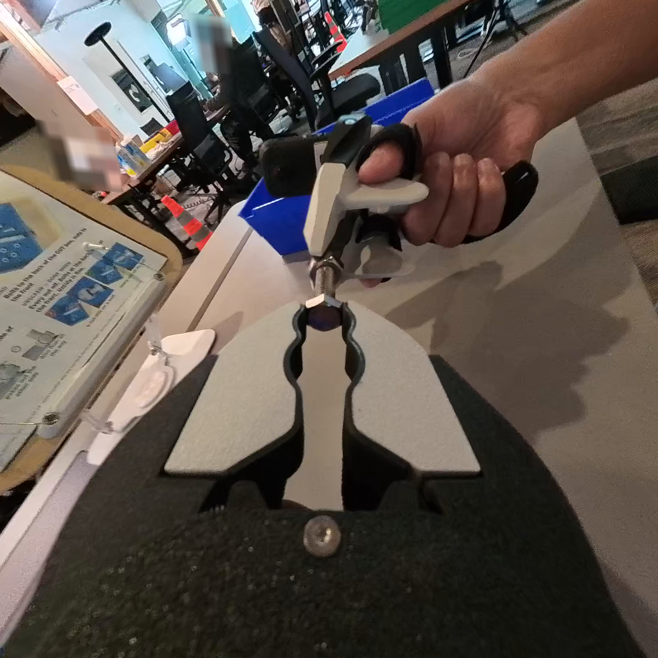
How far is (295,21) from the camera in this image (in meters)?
3.294

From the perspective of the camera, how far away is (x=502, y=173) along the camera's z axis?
208 millimetres

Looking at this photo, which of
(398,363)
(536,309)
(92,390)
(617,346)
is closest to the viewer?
(398,363)

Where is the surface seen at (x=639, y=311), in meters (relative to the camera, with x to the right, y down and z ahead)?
(0.233, -0.013, 0.227)

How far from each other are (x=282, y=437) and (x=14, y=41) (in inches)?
274.39

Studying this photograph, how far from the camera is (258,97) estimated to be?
3.249 m

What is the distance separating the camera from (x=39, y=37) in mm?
4378

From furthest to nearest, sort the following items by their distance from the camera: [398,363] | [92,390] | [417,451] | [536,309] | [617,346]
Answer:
[92,390] > [536,309] > [617,346] > [398,363] > [417,451]

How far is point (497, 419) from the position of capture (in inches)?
2.93

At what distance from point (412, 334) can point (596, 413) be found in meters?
0.152

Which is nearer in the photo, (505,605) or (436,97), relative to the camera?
(505,605)

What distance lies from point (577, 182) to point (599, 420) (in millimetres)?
267

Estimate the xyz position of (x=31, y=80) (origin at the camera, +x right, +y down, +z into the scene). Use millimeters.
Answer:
(-4601, -3841, 4602)

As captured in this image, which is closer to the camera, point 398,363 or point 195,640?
point 195,640

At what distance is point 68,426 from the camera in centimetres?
30.2

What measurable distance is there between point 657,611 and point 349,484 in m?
0.176

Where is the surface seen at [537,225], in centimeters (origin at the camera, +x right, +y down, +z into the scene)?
(22.0, -11.0, 31.8)

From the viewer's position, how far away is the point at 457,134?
0.651ft

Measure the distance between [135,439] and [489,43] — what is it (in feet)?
12.503

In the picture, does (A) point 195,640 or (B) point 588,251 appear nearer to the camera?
(A) point 195,640

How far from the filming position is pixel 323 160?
164mm

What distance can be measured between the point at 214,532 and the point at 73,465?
585 millimetres

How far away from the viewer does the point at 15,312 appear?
1.024 feet
